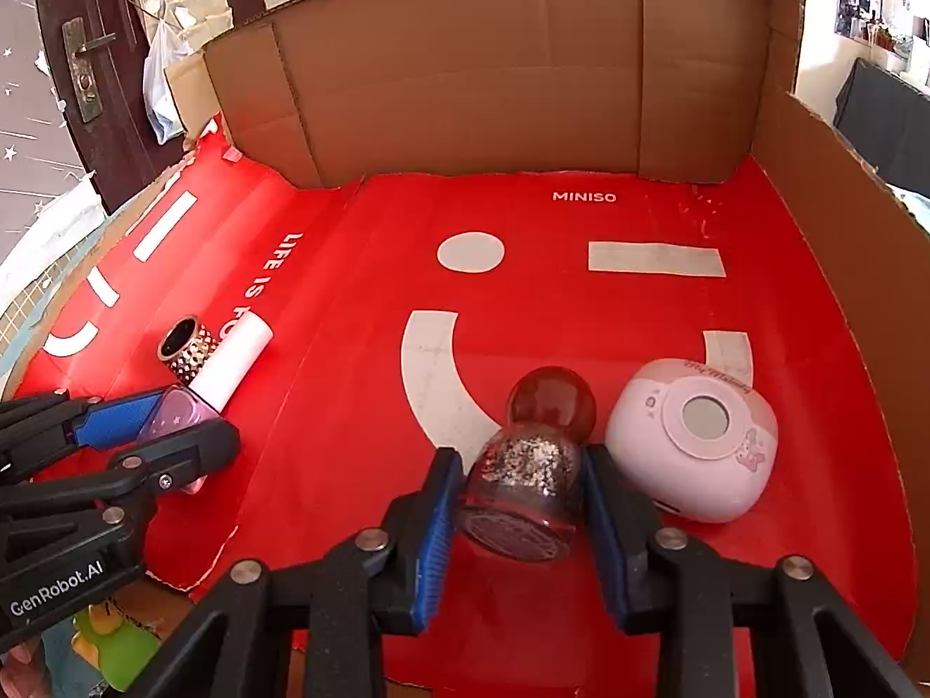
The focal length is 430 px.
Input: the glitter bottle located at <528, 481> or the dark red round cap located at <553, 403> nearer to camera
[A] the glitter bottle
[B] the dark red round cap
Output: A
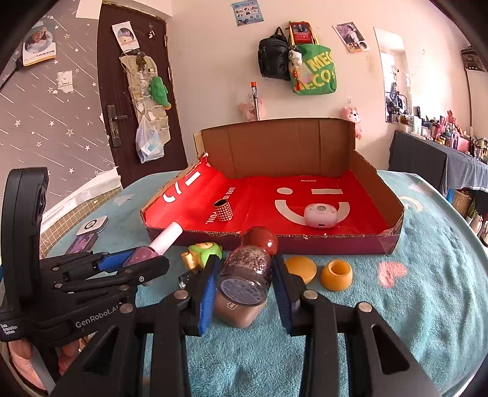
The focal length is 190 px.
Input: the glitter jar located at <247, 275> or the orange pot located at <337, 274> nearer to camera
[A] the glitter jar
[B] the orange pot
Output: A
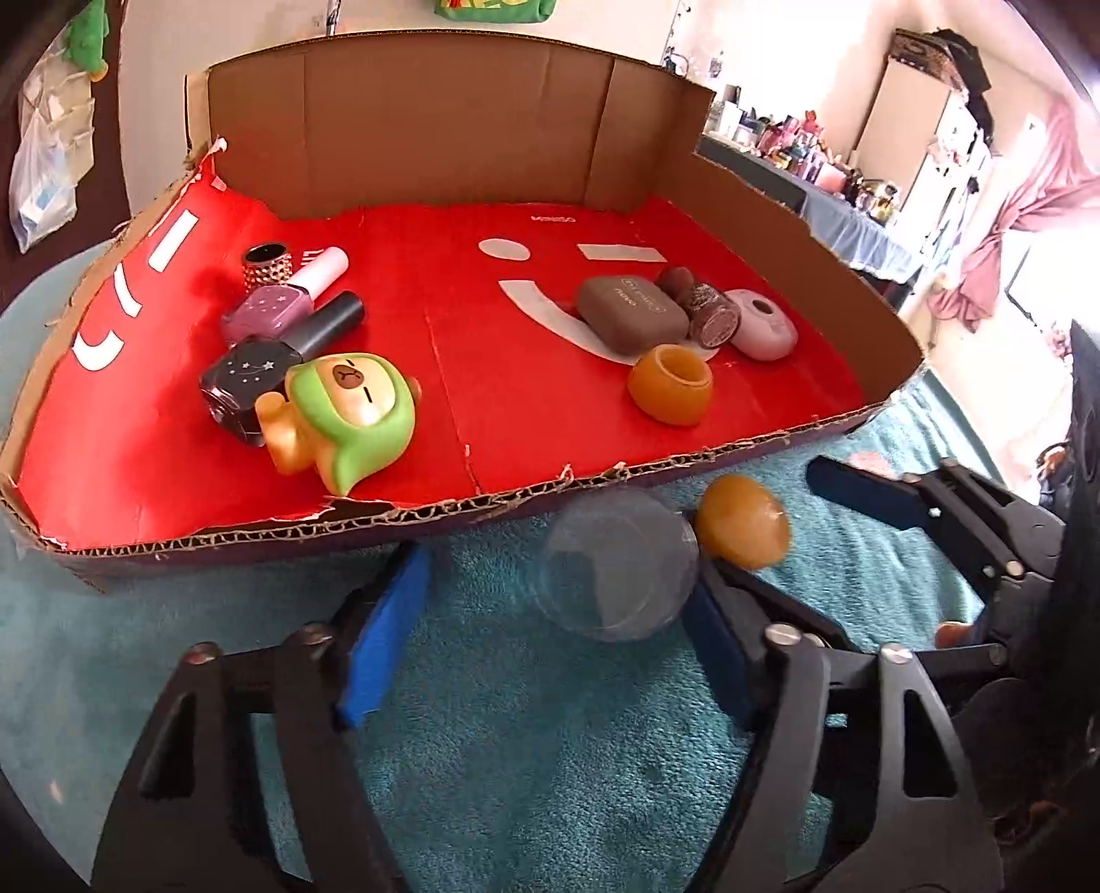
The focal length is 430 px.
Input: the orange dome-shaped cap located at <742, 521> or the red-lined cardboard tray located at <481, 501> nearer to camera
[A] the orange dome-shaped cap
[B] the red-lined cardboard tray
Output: B
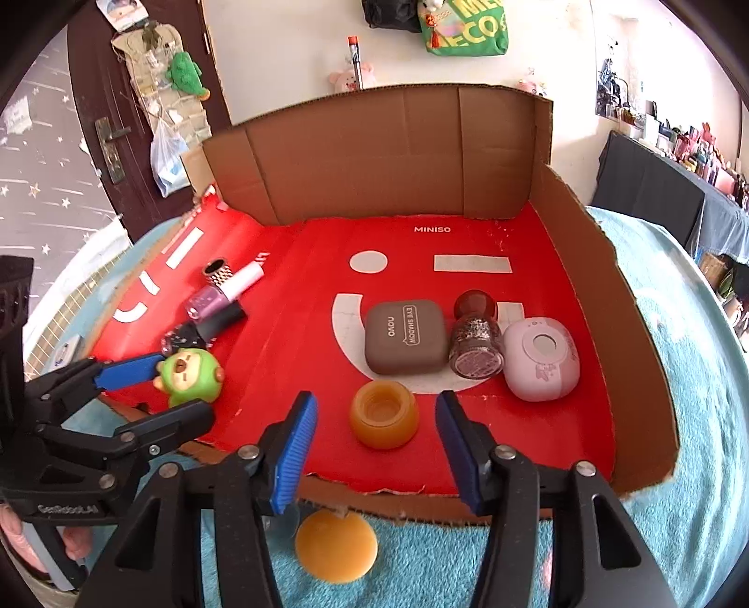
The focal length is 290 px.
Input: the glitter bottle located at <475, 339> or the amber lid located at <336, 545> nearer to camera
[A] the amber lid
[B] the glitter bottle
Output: A
